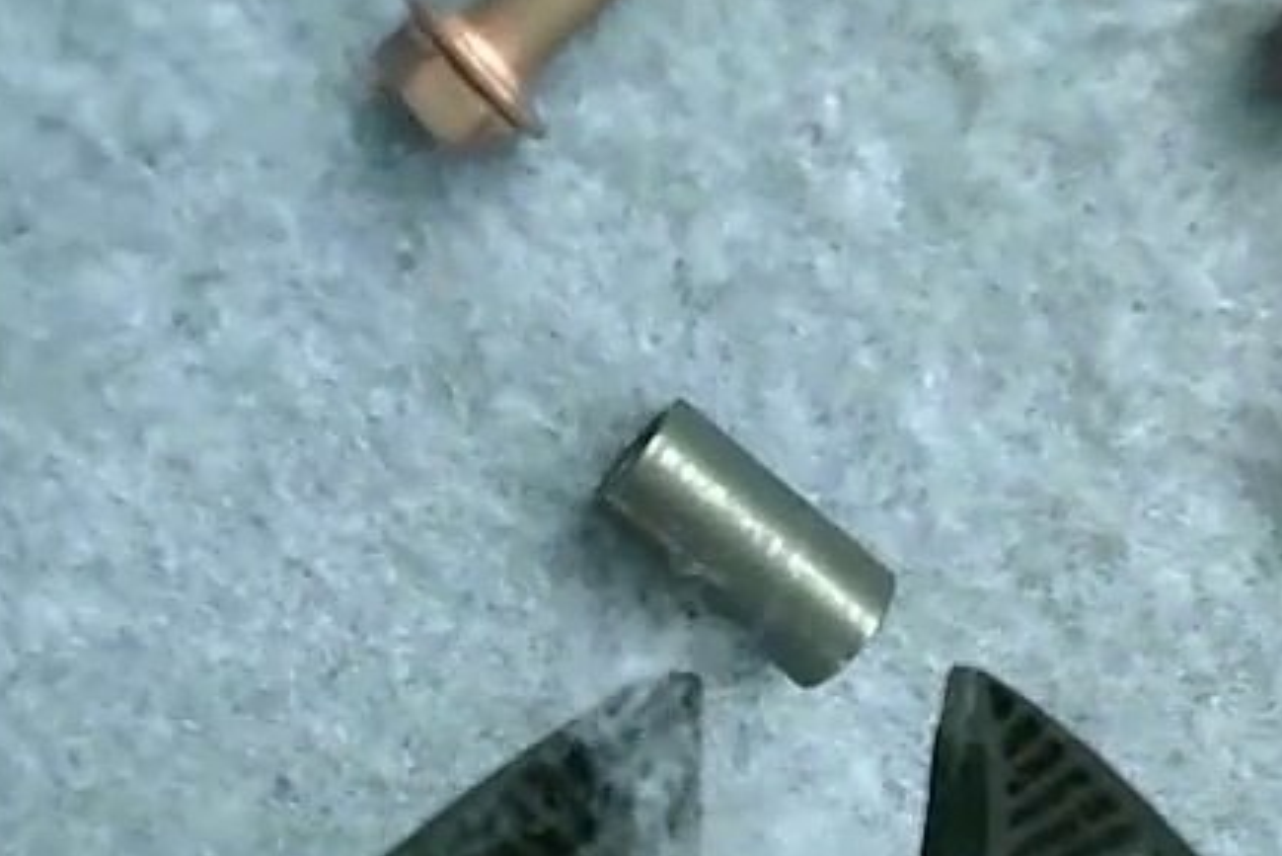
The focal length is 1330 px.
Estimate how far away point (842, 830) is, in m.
0.176
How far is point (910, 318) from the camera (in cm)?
15.9
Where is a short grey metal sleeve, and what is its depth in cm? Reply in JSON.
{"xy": [744, 543], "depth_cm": 14.8}
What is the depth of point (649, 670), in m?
0.169
